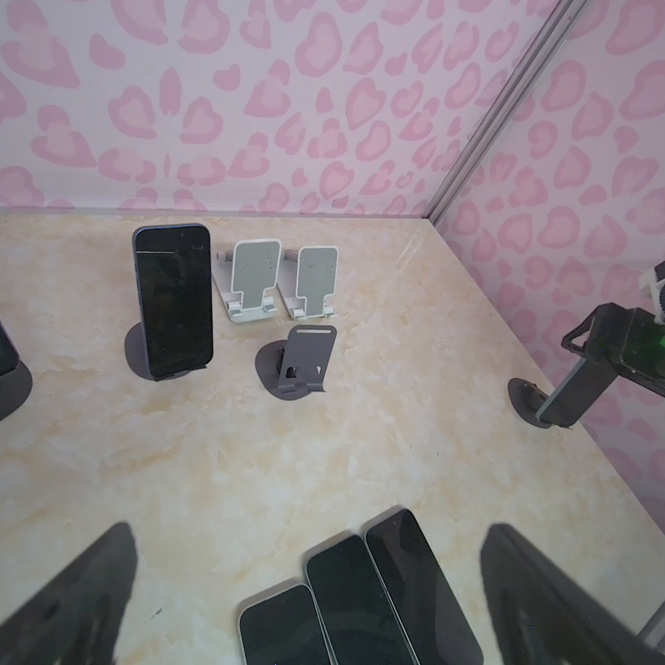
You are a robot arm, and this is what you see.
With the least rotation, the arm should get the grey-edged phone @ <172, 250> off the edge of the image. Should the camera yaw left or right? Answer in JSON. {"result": "right"}
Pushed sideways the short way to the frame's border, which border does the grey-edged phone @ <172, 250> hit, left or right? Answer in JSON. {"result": "left"}
